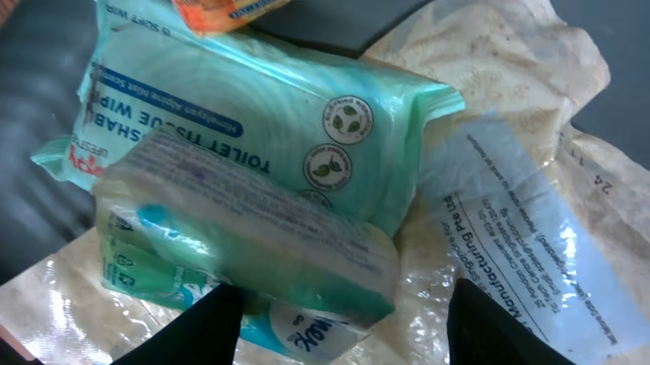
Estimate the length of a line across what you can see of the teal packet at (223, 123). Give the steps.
True size ≈ 10.9 cm
Opposite edges: (83, 81), (414, 182)
Size in pixels = sqrt((414 - 83)^2 + (182 - 81)^2) = 346 px
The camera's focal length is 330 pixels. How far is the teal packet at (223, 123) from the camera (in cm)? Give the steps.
Depth = focal length * true size / size in pixels = 330 * 10.9 / 346 = 10.4 cm
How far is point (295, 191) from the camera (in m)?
0.099
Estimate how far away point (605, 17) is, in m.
0.104
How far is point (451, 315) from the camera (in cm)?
7.6
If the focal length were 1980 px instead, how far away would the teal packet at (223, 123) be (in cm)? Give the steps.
Depth = focal length * true size / size in pixels = 1980 * 10.9 / 346 = 62.4 cm
